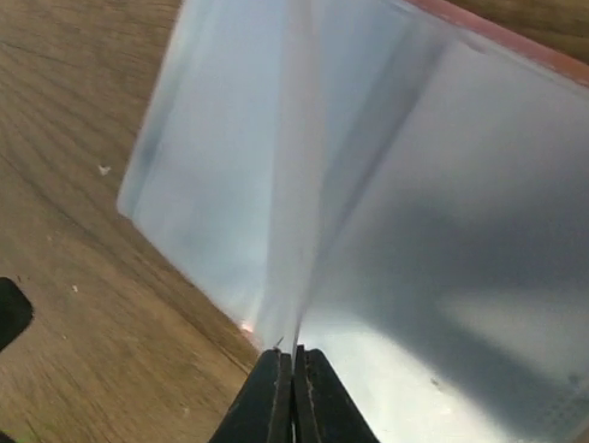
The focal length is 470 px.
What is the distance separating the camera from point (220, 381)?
15.9cm

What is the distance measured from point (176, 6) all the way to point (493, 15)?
102 mm

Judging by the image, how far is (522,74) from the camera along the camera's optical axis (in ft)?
0.299

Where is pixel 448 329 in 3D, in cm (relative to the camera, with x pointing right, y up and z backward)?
(3.3, -2.3, -10.2)

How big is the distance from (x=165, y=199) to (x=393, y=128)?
0.081 m

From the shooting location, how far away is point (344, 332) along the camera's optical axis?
118 millimetres

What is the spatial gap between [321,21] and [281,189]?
1.65 inches

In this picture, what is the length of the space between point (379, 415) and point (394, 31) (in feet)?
0.293

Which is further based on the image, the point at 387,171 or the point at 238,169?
the point at 238,169

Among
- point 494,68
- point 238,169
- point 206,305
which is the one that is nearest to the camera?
point 494,68

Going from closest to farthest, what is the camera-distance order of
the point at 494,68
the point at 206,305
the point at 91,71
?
1. the point at 494,68
2. the point at 206,305
3. the point at 91,71

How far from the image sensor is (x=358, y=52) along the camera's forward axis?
105mm

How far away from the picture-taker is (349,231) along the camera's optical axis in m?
0.113

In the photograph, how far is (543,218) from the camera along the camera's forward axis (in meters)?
0.089

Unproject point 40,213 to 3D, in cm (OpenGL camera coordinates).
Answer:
(-12.5, 0.4, -22.6)

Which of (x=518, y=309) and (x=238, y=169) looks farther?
(x=238, y=169)

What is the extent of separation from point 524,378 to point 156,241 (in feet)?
0.379

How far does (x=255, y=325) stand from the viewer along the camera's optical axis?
0.137 m

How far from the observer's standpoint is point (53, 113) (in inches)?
8.20

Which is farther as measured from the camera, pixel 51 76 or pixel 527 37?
pixel 51 76

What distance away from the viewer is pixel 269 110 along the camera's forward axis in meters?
0.120

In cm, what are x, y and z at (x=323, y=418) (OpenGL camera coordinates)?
(0.4, -2.8, -6.7)

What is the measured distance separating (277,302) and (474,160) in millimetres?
63
